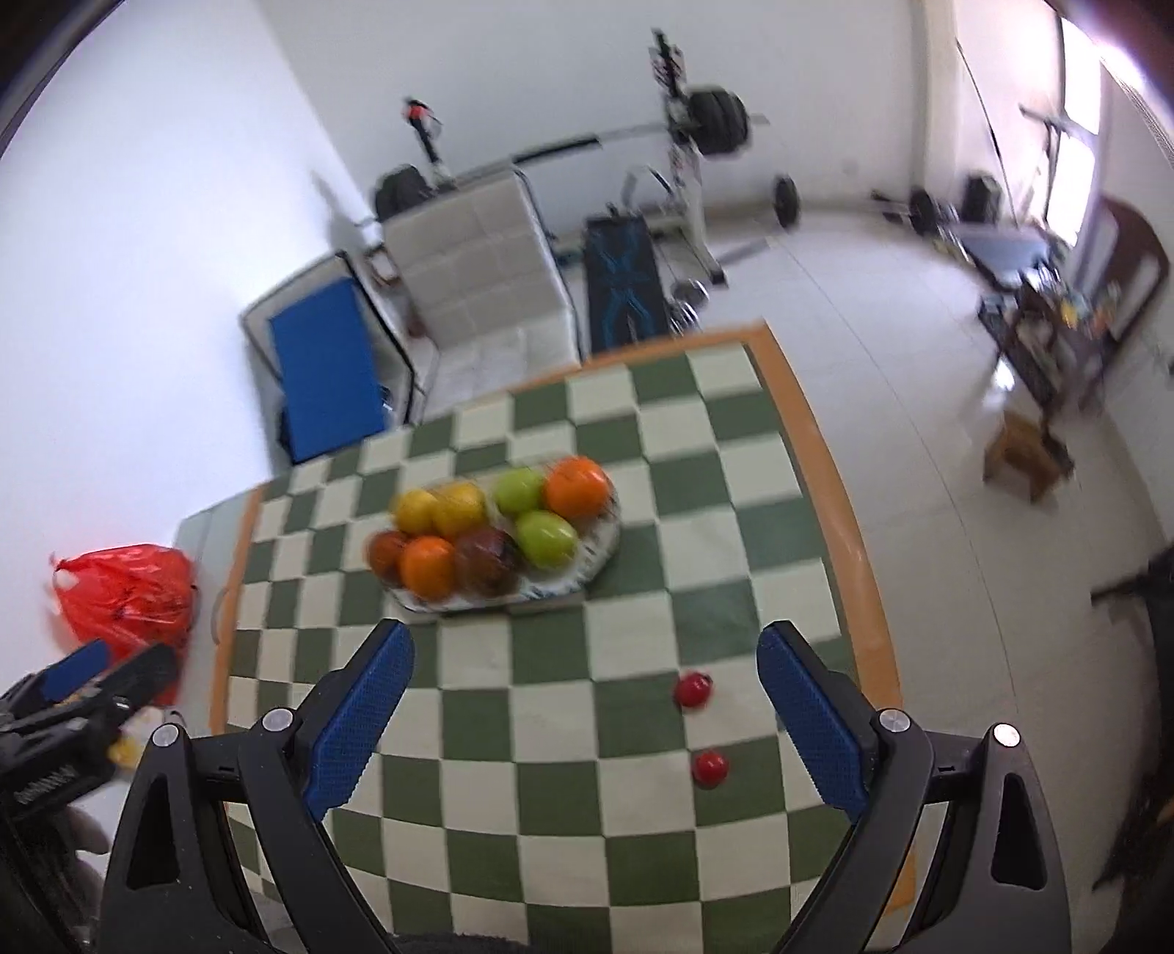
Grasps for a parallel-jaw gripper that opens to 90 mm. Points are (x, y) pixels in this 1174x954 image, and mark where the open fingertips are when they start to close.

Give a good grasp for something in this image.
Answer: [[663, 696], [723, 685]]

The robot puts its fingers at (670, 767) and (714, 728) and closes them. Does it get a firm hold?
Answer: No

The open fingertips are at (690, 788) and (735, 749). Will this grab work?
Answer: Yes

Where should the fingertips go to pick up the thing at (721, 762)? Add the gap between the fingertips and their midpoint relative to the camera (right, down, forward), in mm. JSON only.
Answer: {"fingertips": [[683, 777], [740, 757]], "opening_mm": 51, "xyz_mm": [109, 227, 322]}

